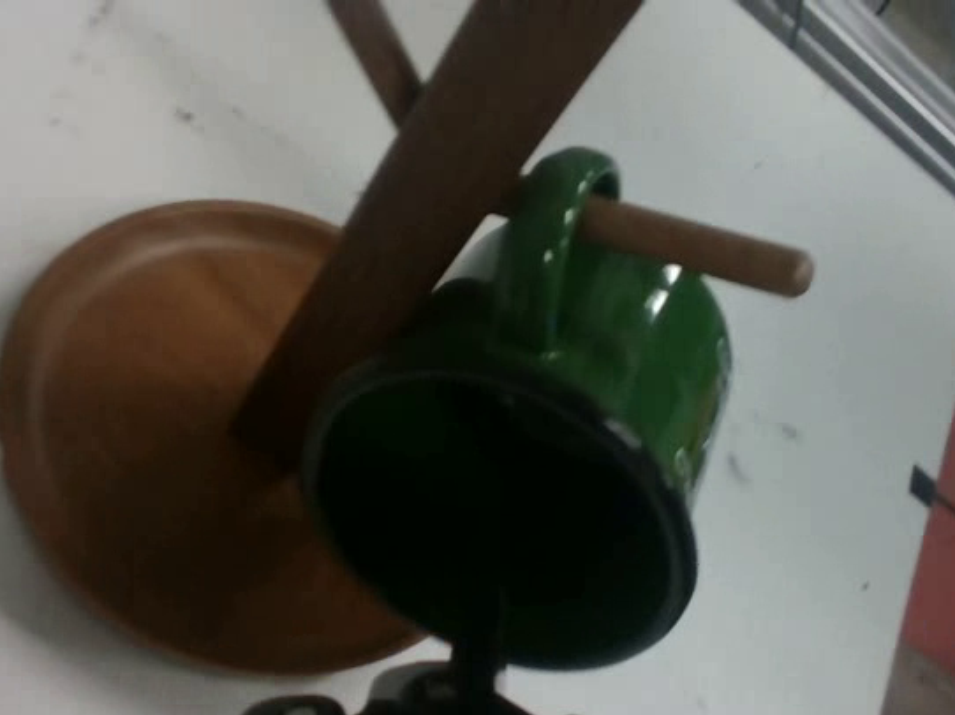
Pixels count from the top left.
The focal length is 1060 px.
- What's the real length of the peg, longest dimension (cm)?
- 4.6 cm
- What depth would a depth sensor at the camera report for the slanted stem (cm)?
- 21.2 cm
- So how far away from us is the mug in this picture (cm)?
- 23.4 cm
